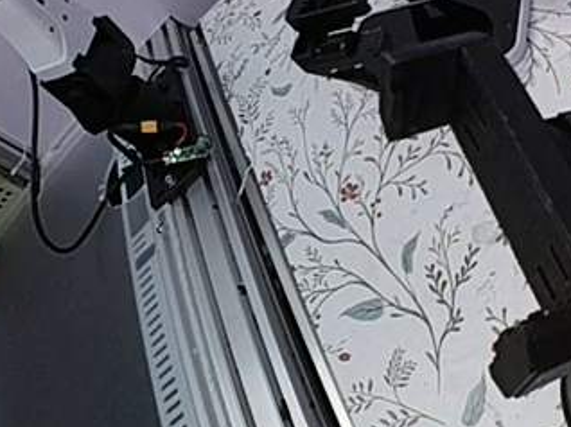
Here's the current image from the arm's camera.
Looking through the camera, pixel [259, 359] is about 42.5 cm away.
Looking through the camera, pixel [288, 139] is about 50.8 cm away.
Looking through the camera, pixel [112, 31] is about 54.1 cm away.
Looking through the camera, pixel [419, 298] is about 36.4 cm away.
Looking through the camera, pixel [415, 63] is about 12.5 cm away.
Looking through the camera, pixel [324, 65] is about 39.9 cm away.
